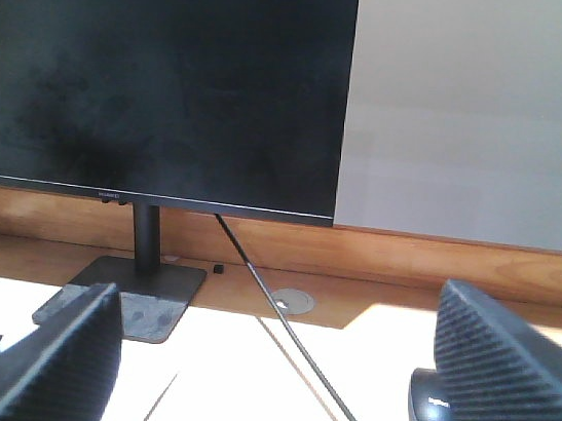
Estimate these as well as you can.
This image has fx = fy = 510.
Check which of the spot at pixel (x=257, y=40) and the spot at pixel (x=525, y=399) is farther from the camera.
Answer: The spot at pixel (x=257, y=40) is further away.
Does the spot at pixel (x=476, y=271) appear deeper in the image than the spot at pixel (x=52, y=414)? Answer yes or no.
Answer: yes
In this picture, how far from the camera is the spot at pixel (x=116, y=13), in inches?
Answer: 21.2 in or so.
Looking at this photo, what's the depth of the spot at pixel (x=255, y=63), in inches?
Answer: Around 21.0 in.
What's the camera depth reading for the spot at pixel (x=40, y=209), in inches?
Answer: 32.8 in.
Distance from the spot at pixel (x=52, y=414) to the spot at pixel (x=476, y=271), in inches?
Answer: Around 29.8 in, point to point.
